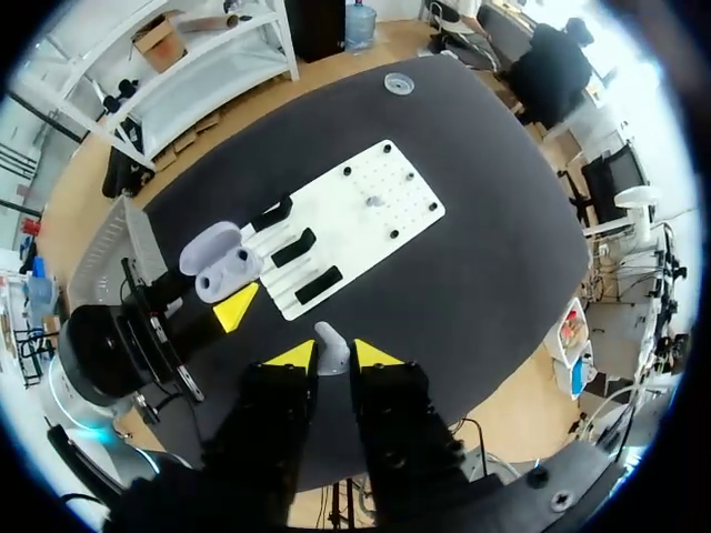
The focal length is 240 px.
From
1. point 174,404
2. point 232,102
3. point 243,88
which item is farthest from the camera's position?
point 232,102

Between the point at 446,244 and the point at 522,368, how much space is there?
1351 mm

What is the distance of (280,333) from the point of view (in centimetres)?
32.9

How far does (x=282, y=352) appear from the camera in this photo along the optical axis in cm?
32.5

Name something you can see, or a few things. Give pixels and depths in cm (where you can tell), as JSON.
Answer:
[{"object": "open case", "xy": [223, 263], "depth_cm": 14.1}, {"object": "small white earbud", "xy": [330, 341]}]

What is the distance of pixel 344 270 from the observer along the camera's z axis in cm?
33.5

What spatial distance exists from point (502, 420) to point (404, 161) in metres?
1.640

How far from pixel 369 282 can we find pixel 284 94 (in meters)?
1.437

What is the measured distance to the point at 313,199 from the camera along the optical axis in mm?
346

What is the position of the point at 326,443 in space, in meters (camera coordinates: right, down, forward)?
(-0.027, 0.315, 0.308)

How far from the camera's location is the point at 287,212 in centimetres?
32.3

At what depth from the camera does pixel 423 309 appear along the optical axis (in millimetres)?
336

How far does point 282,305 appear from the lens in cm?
32.9

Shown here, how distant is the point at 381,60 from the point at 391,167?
1.607m

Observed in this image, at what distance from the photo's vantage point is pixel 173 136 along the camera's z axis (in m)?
1.024

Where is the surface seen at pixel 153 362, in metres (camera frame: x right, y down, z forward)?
(-0.144, 0.079, 0.123)

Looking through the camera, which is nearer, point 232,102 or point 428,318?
point 428,318

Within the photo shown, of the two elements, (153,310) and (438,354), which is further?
(438,354)
